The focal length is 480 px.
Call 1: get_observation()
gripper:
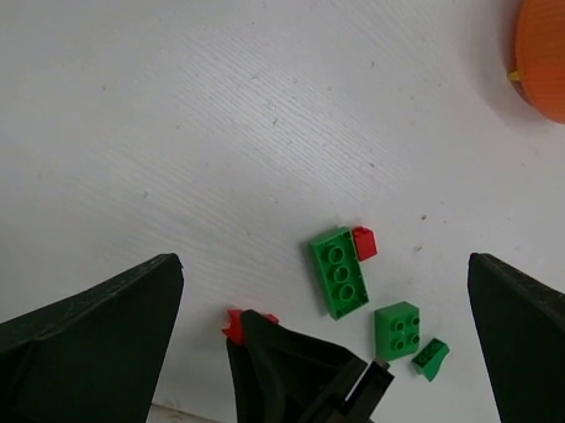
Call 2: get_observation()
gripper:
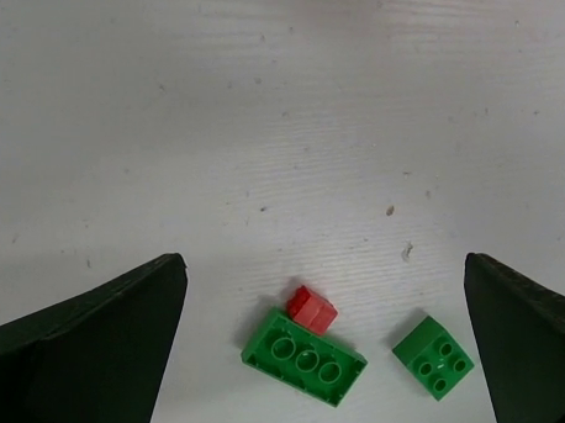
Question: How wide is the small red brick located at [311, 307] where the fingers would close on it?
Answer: About 0.025 m across.

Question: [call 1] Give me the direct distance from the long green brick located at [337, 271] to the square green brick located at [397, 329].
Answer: Around 0.072 m.

